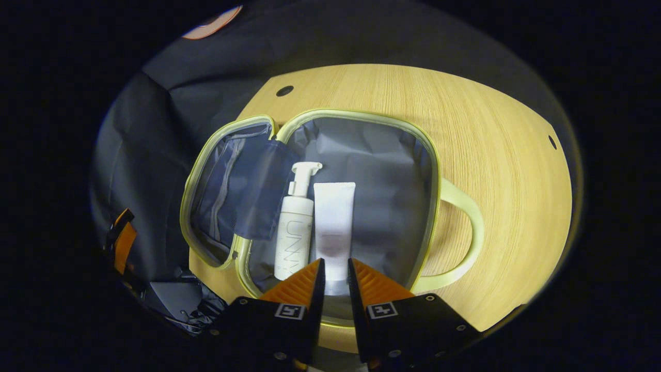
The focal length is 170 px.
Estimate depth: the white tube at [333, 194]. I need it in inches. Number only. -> 8.7
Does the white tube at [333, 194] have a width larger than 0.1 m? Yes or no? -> no
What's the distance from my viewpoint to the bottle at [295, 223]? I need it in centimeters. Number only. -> 19.3
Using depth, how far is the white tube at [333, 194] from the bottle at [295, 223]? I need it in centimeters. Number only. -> 6.8
